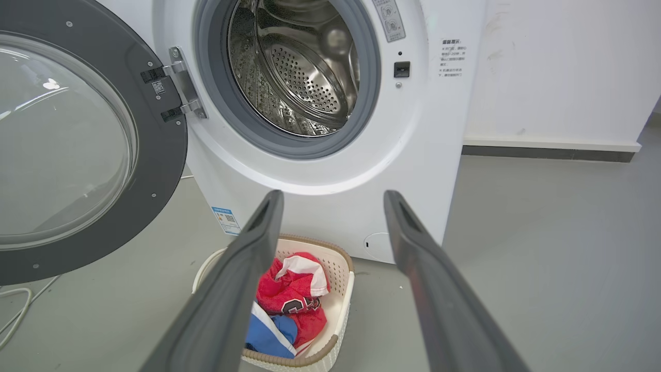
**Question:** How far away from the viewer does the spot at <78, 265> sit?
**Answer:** 17.6 inches

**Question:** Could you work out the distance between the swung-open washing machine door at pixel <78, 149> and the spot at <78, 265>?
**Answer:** 8.6 inches

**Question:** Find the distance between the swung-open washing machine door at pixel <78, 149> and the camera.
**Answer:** 15.4 inches

